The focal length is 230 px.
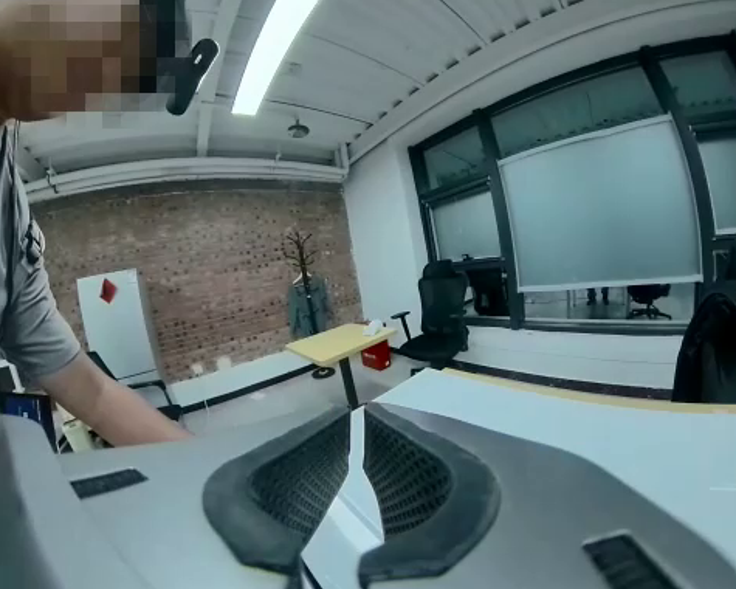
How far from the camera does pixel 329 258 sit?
10.754 ft

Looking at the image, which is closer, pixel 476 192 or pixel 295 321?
pixel 476 192

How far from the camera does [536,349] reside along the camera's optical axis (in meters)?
1.73

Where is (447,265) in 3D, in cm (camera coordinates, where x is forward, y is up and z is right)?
(215.7, 27.0, 74.8)

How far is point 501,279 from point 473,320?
1.830ft

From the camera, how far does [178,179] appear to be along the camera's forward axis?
1949 millimetres

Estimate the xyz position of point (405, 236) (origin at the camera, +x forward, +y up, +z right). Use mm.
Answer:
(2694, 682, 438)

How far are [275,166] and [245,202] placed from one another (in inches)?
22.54

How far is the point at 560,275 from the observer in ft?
6.00

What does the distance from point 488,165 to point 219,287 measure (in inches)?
124.32

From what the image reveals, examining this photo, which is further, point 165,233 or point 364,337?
point 165,233

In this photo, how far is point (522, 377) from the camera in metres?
1.83

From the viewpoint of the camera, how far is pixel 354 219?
132.50 inches

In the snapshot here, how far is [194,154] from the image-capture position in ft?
7.03

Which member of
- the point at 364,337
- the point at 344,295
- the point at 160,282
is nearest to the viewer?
the point at 364,337

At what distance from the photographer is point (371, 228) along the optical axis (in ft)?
10.22

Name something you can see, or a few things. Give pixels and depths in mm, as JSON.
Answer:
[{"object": "office chair", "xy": [440, 313], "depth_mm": 2245}, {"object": "yellow table", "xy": [341, 347], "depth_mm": 1477}]

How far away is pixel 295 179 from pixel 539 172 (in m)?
2.83
